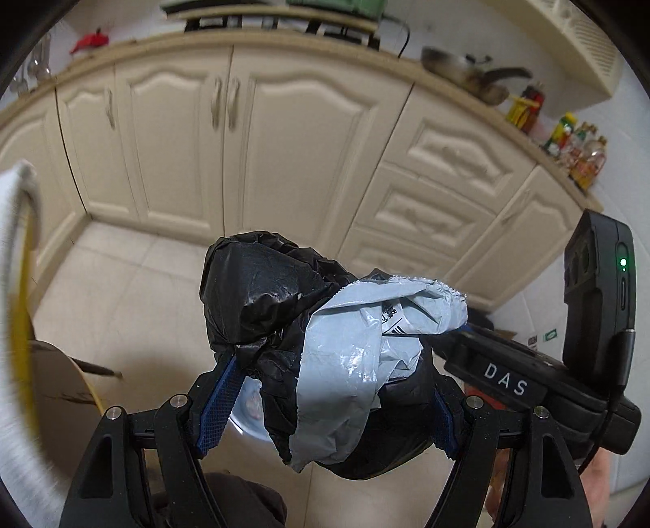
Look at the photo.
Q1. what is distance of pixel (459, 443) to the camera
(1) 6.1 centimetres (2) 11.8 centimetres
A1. 1

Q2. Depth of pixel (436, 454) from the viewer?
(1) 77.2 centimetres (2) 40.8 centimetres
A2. 1

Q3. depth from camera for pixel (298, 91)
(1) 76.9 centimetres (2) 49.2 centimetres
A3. 2

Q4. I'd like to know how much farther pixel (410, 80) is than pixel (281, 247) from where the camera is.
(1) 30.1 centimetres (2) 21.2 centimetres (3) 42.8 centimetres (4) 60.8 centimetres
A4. 1

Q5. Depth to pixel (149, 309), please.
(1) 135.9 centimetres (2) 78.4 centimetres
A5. 2

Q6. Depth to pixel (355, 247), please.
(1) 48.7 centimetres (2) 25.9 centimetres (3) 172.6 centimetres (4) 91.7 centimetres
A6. 4

